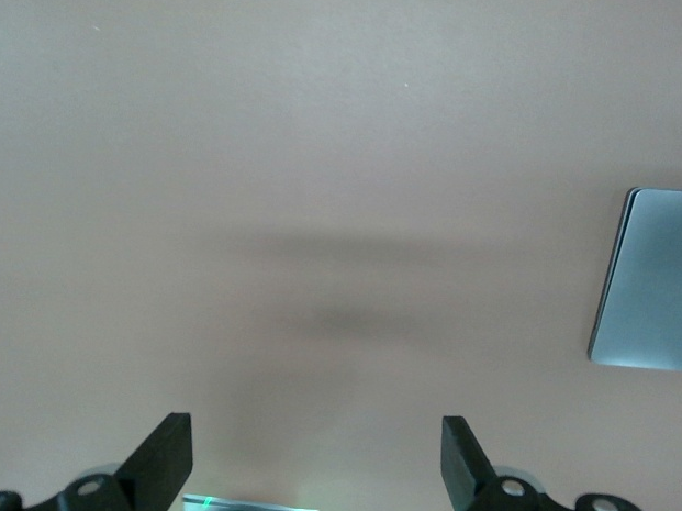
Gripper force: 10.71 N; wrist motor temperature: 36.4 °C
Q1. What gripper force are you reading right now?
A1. 10.71 N

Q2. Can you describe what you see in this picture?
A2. Two black gripper fingers reach in from the bottom over a plain, pale surface, with a flat blue-grey object partly visible at the right and the edge of another bluish object at the bottom.

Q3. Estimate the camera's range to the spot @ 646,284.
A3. 47.4 centimeters

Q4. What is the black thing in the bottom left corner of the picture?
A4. One of your gripper's fingers

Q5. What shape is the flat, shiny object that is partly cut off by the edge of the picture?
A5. Rectangular with rounded corners

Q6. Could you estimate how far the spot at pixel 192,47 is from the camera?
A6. 44.7 centimeters

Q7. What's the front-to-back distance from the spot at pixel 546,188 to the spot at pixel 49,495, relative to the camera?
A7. 16.0 centimeters

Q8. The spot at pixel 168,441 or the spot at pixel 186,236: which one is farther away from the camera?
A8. The spot at pixel 186,236

